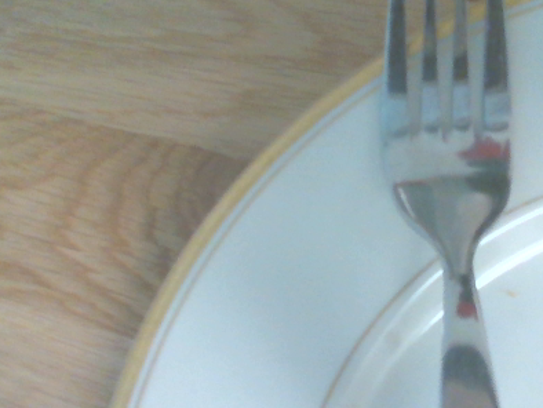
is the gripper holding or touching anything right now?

No gripper is visible in the photo, so I can't see it holding or touching anything.

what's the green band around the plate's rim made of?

The band around the plate's rim is yellow-gold, not green, and I can't tell what it's made of.

From where this photo was taken, how far away is the plate near [240, 396]? Round it.

7 inches

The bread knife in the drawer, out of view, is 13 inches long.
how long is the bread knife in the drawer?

The bread knife is 13 inches long, according to the note.

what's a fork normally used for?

picking up and eating food

